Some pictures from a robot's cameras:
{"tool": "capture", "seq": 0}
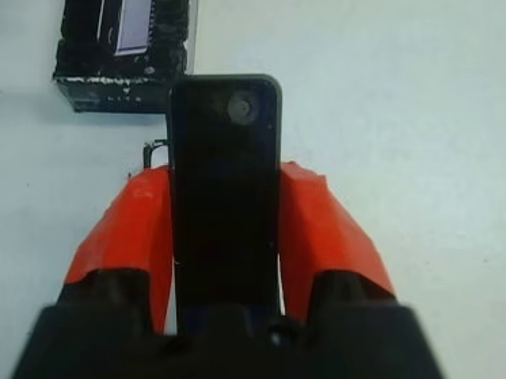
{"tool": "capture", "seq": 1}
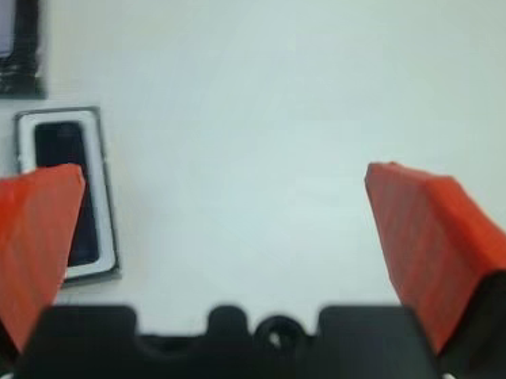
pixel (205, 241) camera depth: 26 centimeters
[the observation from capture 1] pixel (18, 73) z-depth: 24 centimeters
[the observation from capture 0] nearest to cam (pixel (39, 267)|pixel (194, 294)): pixel (194, 294)
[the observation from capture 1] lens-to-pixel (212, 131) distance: 29 centimeters
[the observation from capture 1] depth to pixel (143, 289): 23 centimeters
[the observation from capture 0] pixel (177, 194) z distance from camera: 11 centimeters
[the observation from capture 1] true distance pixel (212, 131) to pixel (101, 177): 9 centimeters
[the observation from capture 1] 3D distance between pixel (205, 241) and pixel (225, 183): 5 centimeters
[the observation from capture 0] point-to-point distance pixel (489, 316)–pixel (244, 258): 11 centimeters
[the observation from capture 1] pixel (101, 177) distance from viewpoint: 23 centimeters
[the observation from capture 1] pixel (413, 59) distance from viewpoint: 39 centimeters
